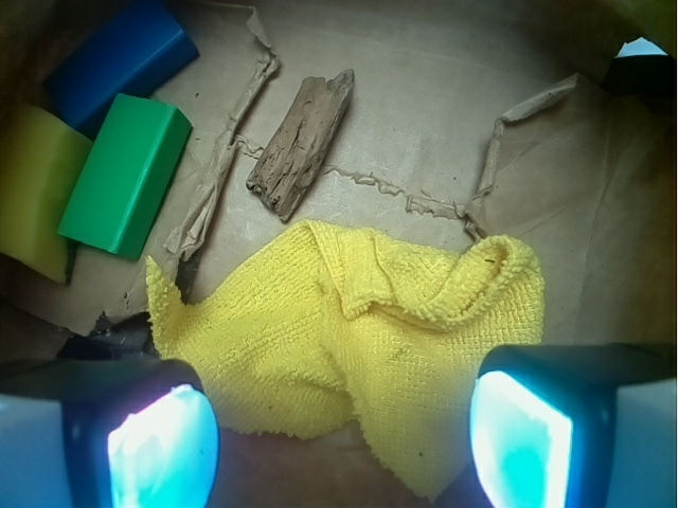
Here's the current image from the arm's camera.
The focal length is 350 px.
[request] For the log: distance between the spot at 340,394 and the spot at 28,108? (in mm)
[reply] About 158 millimetres, straight-line.
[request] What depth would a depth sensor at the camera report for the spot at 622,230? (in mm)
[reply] It's 129 millimetres away.
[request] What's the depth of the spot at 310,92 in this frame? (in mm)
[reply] Maybe 137 millimetres.
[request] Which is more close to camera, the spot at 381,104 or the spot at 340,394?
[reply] The spot at 340,394 is nearer the lens.
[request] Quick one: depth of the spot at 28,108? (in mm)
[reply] That's 120 millimetres.
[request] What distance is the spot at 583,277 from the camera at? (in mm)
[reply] It's about 134 millimetres away.
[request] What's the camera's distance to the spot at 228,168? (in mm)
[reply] Roughly 140 millimetres from the viewpoint.
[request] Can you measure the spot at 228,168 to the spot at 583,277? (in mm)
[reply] I'd say 149 millimetres.
